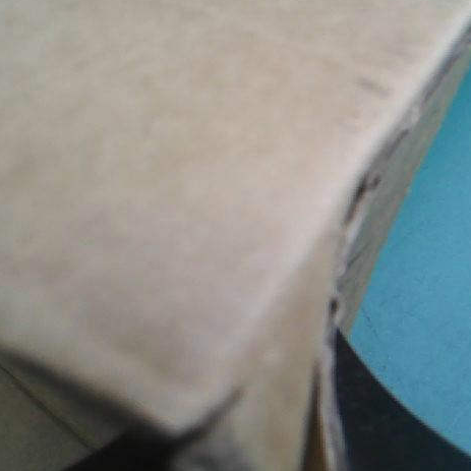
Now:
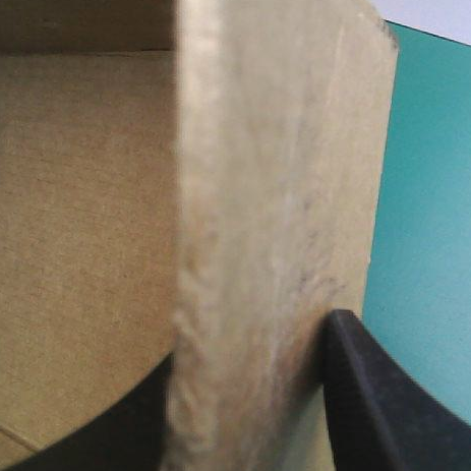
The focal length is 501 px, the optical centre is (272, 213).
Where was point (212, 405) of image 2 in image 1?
moved
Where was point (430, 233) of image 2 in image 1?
out of view
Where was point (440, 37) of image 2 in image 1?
out of view
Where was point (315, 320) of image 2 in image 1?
moved
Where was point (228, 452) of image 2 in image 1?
moved
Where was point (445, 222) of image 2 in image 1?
out of view
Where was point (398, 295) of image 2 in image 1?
[459, 156]
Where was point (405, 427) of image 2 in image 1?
on the gripper
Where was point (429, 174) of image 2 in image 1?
out of view
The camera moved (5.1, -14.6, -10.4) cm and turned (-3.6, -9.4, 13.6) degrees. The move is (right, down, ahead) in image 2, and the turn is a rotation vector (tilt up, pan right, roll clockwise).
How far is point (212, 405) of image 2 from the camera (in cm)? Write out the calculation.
Same point in image 1: it moved, so can't triangulate
Depth by eye ~ 7.7 cm
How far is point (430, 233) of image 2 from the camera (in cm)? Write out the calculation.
Same point in image 1: out of view, so can't triangulate
Depth by eye ~ 39.8 cm
